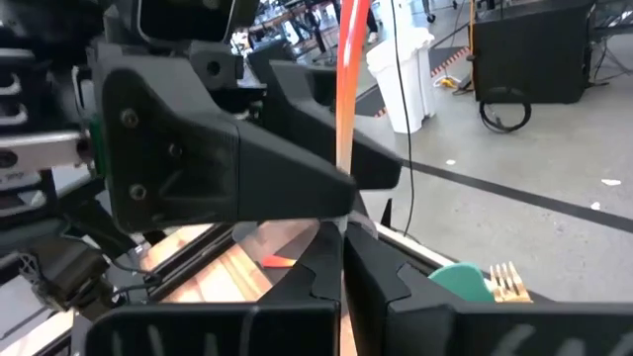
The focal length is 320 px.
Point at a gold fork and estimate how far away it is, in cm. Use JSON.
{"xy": [508, 288], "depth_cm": 28.9}
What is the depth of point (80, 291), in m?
0.477
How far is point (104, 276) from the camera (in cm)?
55.4
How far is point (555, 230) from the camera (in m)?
1.304
